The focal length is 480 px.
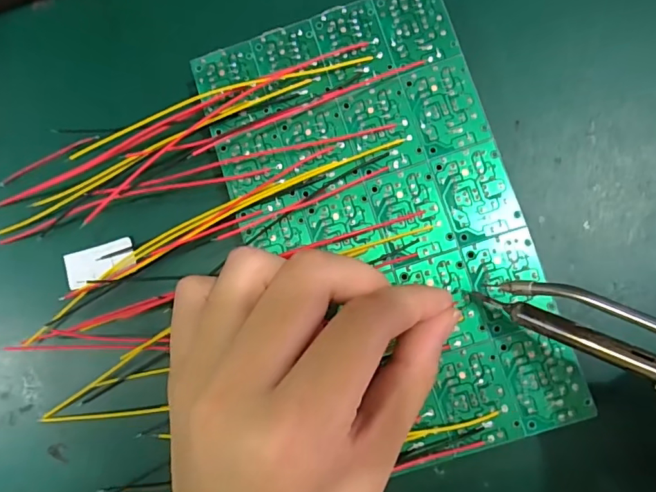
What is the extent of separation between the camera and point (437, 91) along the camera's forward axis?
0.592 feet

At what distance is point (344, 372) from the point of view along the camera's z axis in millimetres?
126

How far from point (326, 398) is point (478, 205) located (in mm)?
95

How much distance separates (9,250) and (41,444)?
83mm

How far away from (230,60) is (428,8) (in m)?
0.080

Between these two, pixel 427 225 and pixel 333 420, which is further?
pixel 427 225

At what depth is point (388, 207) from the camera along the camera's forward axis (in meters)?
0.180

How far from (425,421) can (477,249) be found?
6.5 cm

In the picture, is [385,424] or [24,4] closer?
[385,424]

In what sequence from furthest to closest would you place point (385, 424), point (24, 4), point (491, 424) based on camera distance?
point (24, 4), point (491, 424), point (385, 424)

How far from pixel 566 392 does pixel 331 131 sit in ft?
0.419

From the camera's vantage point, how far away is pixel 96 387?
0.203 meters

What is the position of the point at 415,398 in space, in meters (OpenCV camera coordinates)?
(0.028, 0.049, 0.153)

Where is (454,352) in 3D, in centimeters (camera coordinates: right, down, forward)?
(4.6, 3.9, 17.4)

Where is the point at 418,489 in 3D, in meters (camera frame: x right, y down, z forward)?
(0.035, 0.093, 0.185)

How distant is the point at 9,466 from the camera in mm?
203

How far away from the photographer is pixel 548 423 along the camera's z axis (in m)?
0.168

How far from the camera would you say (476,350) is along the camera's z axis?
6.82 inches

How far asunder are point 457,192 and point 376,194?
0.099 ft

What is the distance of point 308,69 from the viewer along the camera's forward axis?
18.6 cm

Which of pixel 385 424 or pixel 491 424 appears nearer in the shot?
pixel 385 424

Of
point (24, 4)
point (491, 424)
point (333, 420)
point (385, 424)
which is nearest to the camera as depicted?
point (333, 420)

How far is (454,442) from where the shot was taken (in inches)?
6.76
